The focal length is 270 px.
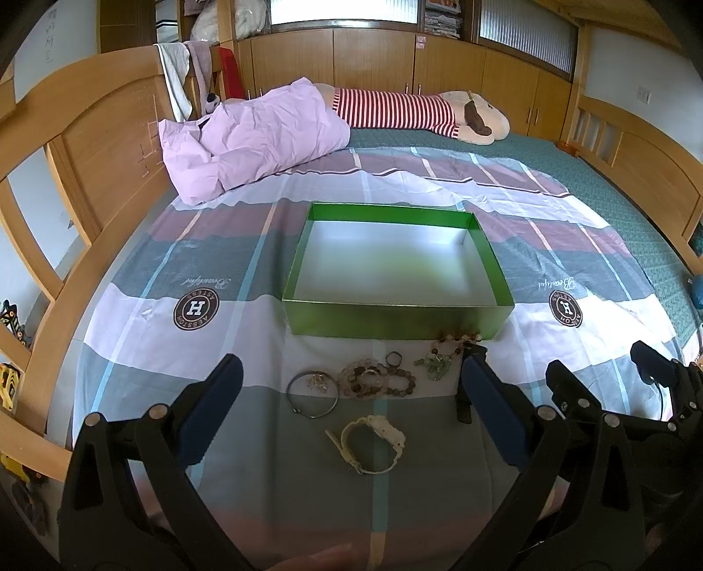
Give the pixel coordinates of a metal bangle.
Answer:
(312,394)

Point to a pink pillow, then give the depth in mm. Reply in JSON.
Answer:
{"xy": [251, 136], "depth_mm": 601}

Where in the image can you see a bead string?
[458,341]

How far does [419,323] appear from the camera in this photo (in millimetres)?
306

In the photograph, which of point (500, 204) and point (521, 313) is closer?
point (521, 313)

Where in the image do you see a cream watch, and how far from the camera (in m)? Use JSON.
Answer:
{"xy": [374, 444], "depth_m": 0.246}

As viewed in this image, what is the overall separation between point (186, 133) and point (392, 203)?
0.568 meters

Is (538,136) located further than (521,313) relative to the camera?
Yes

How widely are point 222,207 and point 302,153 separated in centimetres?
26.6

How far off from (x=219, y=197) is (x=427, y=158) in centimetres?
60.7

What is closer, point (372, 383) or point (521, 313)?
point (372, 383)

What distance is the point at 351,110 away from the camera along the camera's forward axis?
3.066ft

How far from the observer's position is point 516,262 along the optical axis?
1.439 feet

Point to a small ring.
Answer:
(394, 359)

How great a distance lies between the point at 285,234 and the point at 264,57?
1.067m

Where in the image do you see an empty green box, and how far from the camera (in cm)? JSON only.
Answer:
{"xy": [398, 314], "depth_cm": 29.5}

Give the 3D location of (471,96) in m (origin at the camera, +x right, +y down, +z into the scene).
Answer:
(0.535, -0.809, 0.912)

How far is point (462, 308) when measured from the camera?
284 millimetres

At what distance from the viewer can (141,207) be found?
496 mm

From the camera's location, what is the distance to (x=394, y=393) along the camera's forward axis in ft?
0.944

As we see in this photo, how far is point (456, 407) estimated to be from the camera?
10.64 inches

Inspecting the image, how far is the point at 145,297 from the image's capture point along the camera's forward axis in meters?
0.376

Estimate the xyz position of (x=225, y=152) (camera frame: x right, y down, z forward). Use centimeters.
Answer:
(-31.5, -31.6, 57.2)
